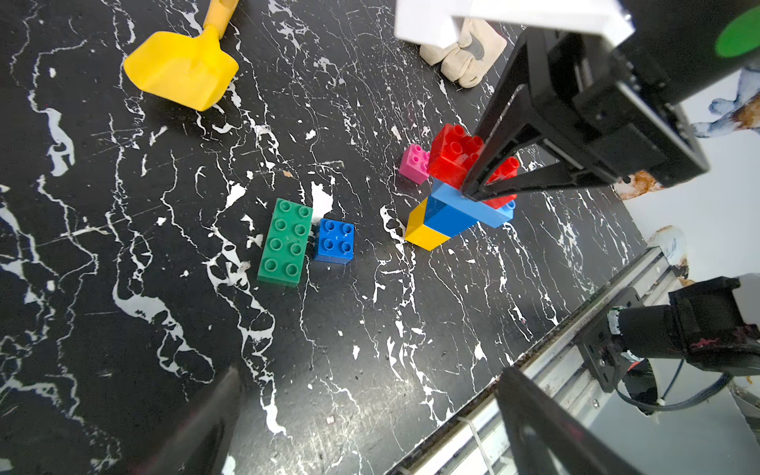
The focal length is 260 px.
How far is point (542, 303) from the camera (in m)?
0.350
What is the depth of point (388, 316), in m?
0.251
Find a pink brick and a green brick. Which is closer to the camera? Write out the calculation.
Pink brick: pixel (413, 169), depth ≈ 30.1 cm
Green brick: pixel (281, 268), depth ≈ 20.5 cm
Depths: 20.5 < 30.1
Closer to the camera: green brick
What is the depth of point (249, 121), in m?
0.255
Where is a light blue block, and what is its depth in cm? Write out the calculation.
Location: (492, 216)
Edges: (431, 193), (513, 216)
Size in pixels = sqrt((513 - 431)^2 + (216 - 193)^2) = 85 px
Physical size ≈ 6.4 cm
Depth = focal length * physical size / size in pixels = 260 * 6.4 / 85 = 19.6 cm
